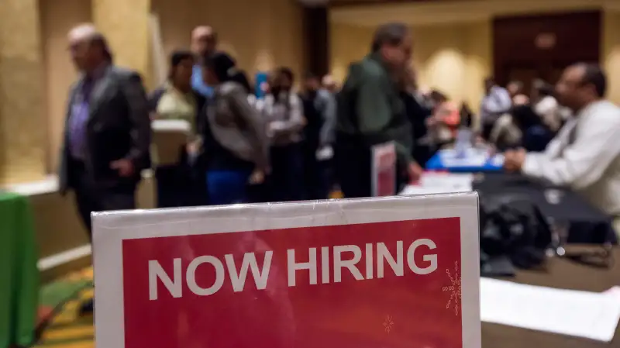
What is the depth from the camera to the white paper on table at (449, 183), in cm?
265.6
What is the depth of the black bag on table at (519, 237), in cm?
135.2
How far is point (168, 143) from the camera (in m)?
3.365
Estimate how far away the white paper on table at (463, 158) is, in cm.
381.8
